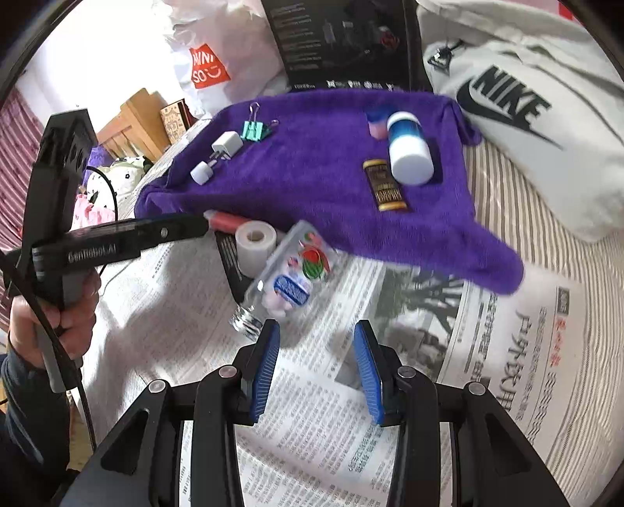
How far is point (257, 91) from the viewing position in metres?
0.329

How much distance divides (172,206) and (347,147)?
0.640 feet

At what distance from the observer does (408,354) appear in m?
0.132

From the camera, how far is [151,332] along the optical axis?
17.5cm

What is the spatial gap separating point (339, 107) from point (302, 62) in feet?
0.450

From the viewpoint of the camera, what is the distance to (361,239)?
15.6 centimetres

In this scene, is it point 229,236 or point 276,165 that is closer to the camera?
point 229,236

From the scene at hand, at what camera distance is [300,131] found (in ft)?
0.868

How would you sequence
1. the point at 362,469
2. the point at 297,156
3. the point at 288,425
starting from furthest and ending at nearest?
the point at 297,156, the point at 288,425, the point at 362,469

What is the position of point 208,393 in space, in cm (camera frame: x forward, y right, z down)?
(6.4, -3.5, 4.1)

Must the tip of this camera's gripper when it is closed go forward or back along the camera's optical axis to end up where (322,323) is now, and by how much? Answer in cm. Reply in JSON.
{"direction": "forward", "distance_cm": 2.5}

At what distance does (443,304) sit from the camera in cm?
13.9

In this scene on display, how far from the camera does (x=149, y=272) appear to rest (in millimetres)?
217

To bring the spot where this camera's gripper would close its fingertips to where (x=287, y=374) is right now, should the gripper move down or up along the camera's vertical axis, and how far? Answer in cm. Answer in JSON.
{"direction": "down", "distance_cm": 3.3}

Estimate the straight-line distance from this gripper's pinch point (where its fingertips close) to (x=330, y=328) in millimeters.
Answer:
23

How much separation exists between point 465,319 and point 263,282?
129mm

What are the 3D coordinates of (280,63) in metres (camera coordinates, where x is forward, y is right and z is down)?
(0.301, -0.064, -0.348)

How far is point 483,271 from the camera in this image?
5.01 inches

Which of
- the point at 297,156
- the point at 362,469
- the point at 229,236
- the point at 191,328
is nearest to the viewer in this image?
the point at 362,469

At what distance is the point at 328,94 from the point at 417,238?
23.8 cm

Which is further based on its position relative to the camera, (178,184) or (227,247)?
(178,184)

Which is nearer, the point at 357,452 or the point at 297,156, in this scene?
the point at 357,452

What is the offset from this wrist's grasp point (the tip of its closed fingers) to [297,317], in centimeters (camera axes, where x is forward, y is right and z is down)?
(3.0, -1.5, -0.1)

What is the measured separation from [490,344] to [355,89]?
0.300 meters

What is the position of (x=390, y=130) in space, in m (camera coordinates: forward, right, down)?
(0.189, 0.067, -0.124)

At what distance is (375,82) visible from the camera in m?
0.274

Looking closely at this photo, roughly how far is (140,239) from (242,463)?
15.1 centimetres
